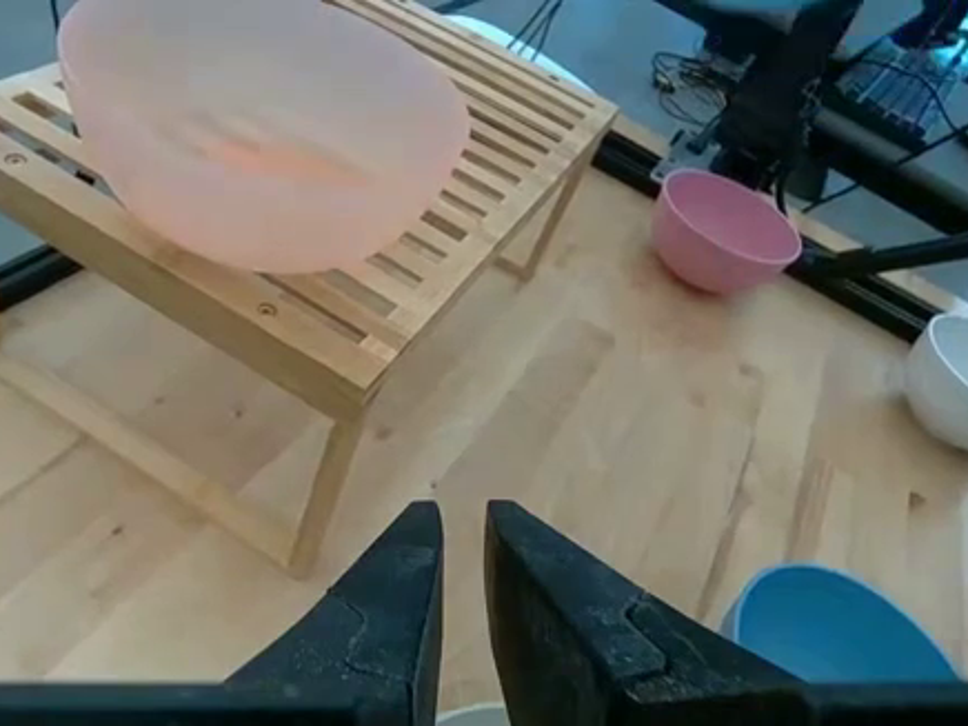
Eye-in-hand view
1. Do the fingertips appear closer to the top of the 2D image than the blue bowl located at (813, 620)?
Yes.
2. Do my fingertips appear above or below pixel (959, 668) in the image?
In the image, the fingertips are above pixel (959, 668).
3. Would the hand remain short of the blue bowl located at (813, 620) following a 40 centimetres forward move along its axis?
no
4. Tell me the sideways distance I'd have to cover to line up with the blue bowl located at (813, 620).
The horizontal offset in the image from the tool tip to the blue bowl located at (813, 620) is 24.0 centimetres right.
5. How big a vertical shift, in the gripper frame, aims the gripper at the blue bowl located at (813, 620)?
The TCP, moving up or down in the tool frame to center on the blue bowl located at (813, 620), needs to go 21.9 centimetres down.
